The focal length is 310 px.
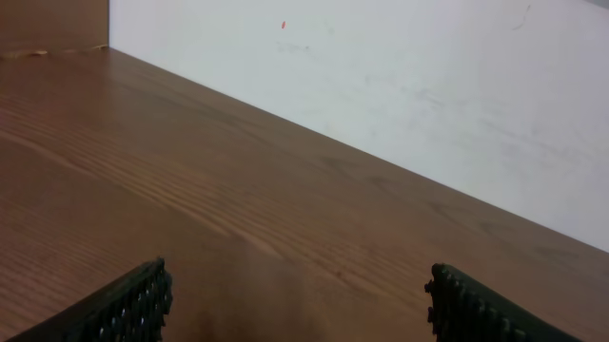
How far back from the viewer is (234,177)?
0.42m

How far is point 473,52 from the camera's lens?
0.52 metres

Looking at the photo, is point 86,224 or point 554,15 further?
point 554,15

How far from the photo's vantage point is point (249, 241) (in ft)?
1.08

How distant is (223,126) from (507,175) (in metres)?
0.54

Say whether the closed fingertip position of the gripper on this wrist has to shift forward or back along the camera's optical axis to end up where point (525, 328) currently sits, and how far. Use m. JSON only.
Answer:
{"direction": "back", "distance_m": 0.036}

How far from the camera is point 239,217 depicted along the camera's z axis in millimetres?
354

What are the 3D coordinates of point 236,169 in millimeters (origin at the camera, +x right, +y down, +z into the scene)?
(-98, -3, 433)

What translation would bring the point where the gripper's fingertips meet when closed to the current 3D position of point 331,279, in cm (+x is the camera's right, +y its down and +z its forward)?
(2.7, 7.9, 22.7)

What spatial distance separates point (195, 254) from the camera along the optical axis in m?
0.29

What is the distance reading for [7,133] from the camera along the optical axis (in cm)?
34.7

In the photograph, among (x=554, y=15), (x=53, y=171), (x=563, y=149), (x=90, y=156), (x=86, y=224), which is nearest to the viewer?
(x=86, y=224)

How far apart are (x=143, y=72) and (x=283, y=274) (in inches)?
20.64

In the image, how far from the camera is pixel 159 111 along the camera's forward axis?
19.68 inches

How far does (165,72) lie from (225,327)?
0.57 meters

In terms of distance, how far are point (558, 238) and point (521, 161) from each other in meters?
0.17

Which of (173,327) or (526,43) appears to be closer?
(173,327)

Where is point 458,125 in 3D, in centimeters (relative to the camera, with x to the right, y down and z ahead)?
(28.3, -8.6, 57.6)

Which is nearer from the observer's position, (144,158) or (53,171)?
(53,171)

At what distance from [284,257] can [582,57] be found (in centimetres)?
56.4

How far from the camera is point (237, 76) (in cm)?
64.1

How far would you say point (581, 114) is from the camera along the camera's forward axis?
20.57 inches

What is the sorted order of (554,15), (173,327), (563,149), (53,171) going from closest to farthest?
(173,327) → (53,171) → (554,15) → (563,149)

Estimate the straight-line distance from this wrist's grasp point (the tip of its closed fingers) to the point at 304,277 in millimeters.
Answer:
230

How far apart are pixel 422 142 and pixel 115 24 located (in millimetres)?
686

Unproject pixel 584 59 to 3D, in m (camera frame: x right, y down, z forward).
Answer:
(0.444, -0.180, 0.489)

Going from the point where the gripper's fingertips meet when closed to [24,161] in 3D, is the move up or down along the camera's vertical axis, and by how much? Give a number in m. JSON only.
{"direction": "up", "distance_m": 0.044}
